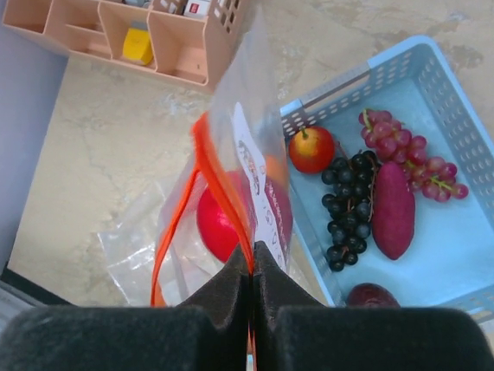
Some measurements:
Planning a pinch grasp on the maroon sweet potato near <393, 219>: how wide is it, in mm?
Approx. 44mm.
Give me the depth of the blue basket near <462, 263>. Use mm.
Approx. 400mm.
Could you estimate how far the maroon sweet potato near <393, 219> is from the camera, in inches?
Approx. 14.8in.
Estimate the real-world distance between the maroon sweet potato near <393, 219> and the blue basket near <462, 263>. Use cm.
Approx. 11.0cm.
